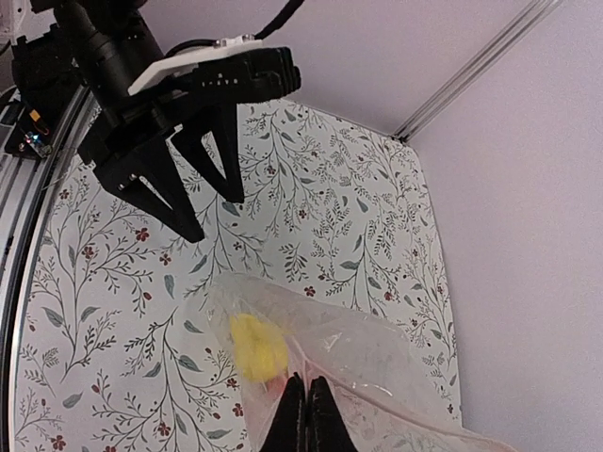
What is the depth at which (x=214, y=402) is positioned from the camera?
336mm

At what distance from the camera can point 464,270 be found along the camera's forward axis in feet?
1.931

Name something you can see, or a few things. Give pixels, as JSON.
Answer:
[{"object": "yellow pepper", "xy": [255, 347]}]

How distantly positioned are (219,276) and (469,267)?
0.474 metres

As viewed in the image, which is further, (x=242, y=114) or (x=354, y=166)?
(x=354, y=166)

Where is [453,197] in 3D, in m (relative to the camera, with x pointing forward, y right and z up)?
(0.645, 0.327, 0.058)

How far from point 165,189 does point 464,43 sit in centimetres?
68.1

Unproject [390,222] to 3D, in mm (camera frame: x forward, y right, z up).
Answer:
(607, 170, 3)

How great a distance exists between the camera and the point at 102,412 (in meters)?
0.269

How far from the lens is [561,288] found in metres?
0.396

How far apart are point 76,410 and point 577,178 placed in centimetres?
77.2

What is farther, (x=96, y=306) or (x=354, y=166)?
(x=354, y=166)

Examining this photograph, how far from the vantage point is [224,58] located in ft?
0.450

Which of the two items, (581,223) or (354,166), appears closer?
(581,223)

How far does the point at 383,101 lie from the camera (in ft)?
2.358

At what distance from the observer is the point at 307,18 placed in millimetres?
519

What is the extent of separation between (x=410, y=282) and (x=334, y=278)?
16.8cm

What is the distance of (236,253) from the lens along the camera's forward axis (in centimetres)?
43.7
